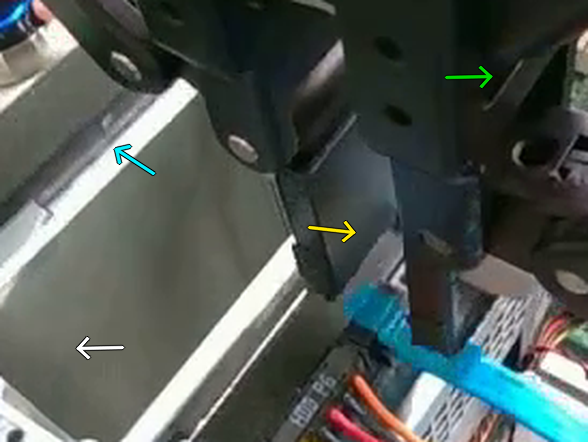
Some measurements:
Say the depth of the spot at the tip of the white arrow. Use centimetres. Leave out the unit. 23.5
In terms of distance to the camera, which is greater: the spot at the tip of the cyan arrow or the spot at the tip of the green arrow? spot at the tip of the cyan arrow
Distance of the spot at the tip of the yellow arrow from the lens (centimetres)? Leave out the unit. 14.5
